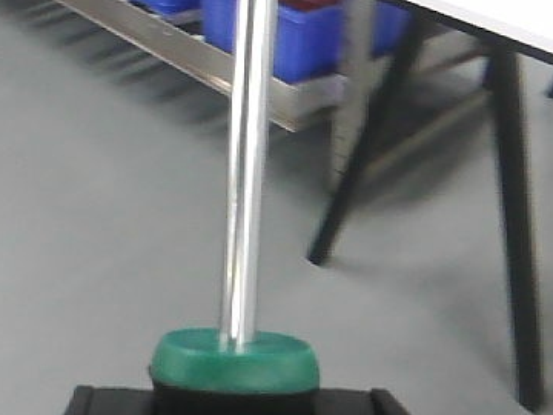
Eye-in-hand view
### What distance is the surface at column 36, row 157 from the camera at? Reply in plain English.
Looking through the camera, the surface at column 36, row 157 is about 2.051 metres away.

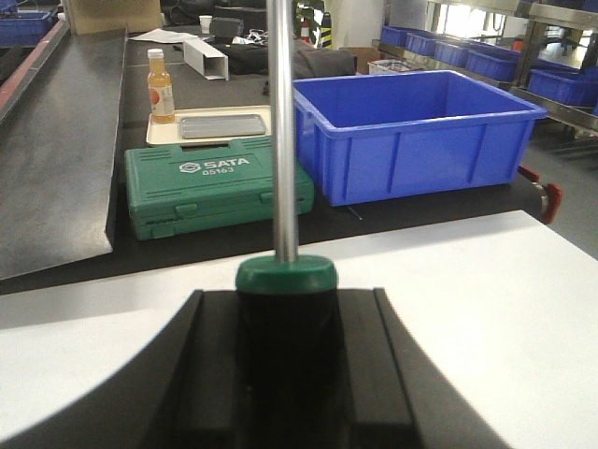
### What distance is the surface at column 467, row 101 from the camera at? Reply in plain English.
Looking through the camera, the surface at column 467, row 101 is about 1.155 metres away.

